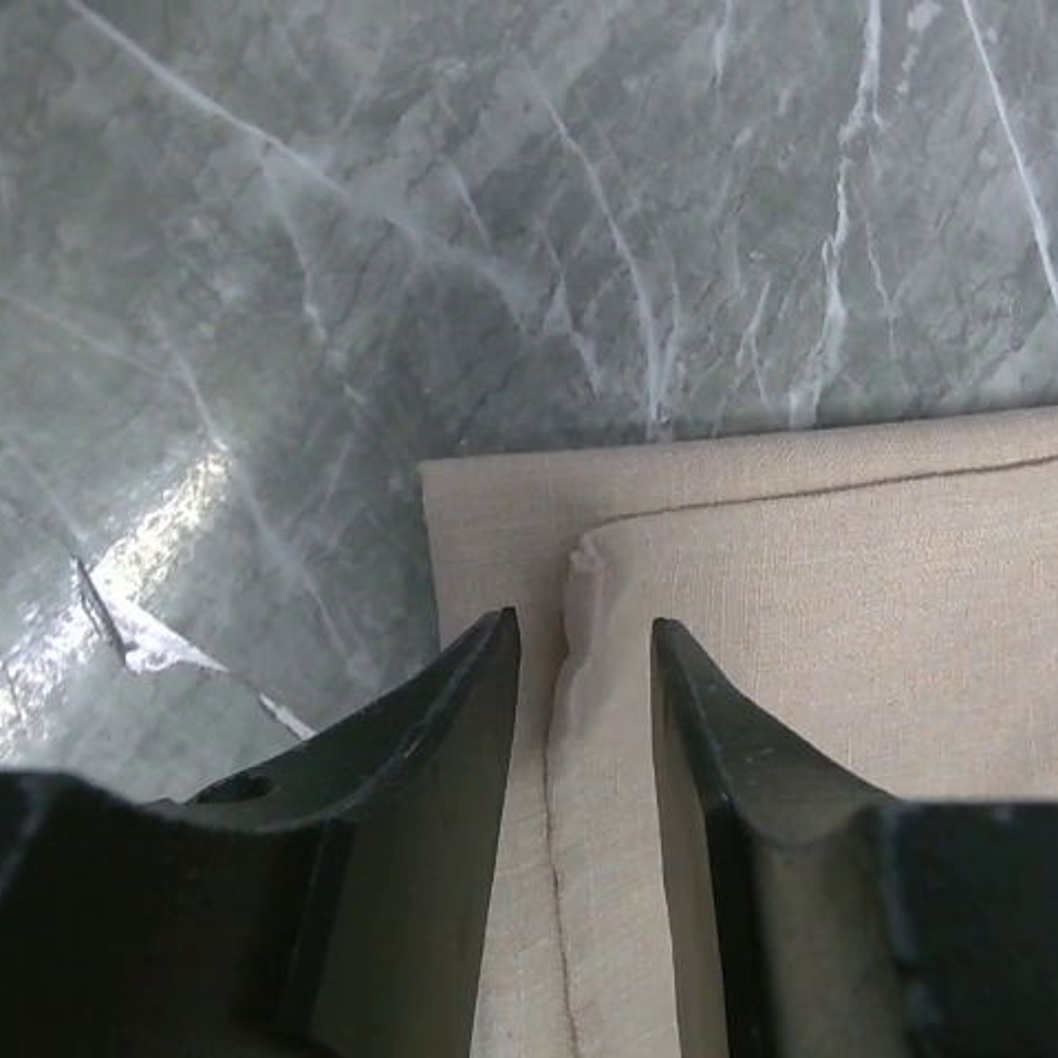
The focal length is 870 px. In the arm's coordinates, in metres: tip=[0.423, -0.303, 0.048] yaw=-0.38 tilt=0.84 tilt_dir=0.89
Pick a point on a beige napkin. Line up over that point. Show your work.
Beige napkin: pixel (1008, 605)
Going straight down, the gripper lands at: (544, 608)
Offset right in the image ≈ 0.118 m
Offset up in the image ≈ -0.005 m
Image right, in the arm's axes = (cos(yaw), sin(yaw)) = (cos(-0.38), sin(-0.38)) = (0.929, -0.371)
Image up, in the arm's axes = (-sin(yaw), cos(yaw)) = (0.371, 0.929)
Move = offset right × image right + offset up × image up = 0.118 × (0.929, -0.371) + (-0.005) × (0.371, 0.929) = (0.108, -0.048) m
Target = tip + move = (0.423, -0.303) + (0.108, -0.048) = (0.531, -0.351) m
Length of the move = √(0.108² + (-0.048)²) = 0.118 m
Lined up to begin with (within 0.02 m)? 0.118 ≥ 0.02, so no
